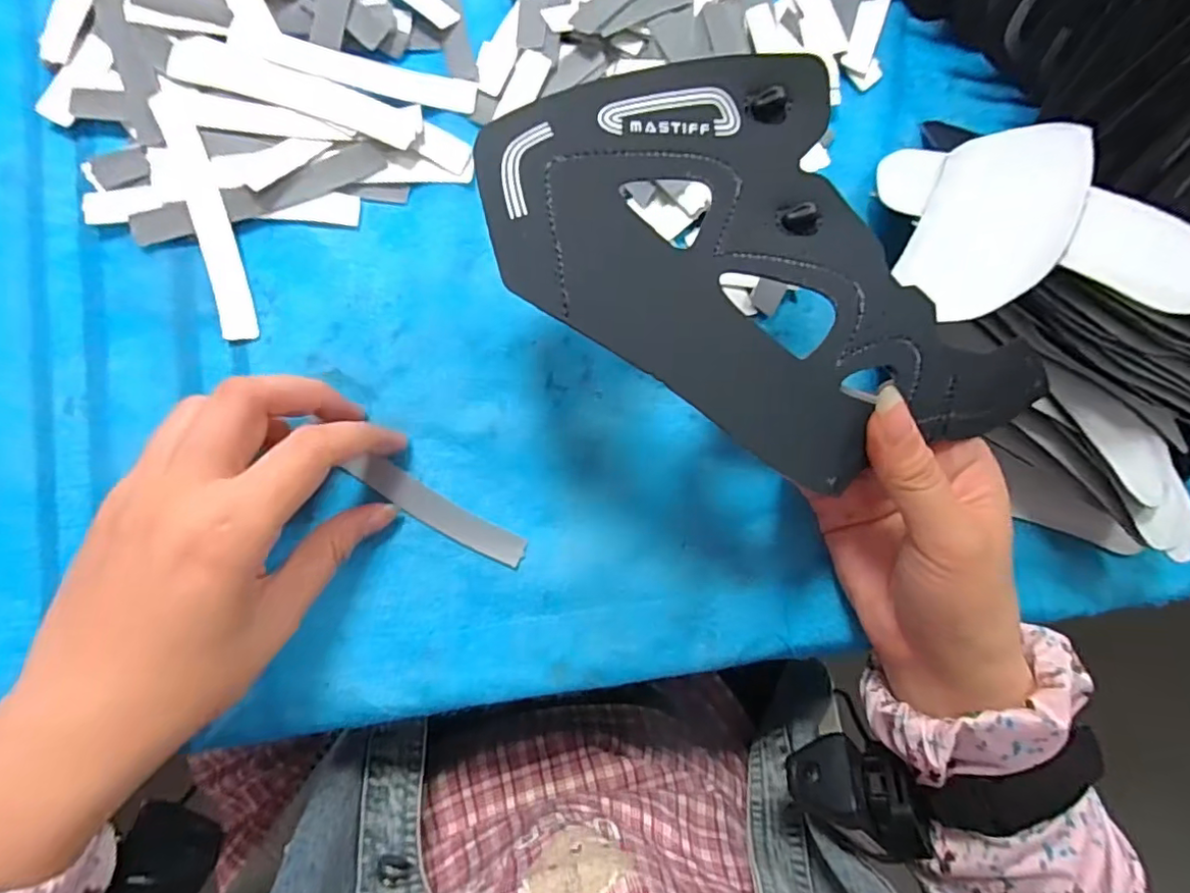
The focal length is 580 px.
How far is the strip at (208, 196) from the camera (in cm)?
24.3
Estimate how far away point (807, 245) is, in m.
0.189
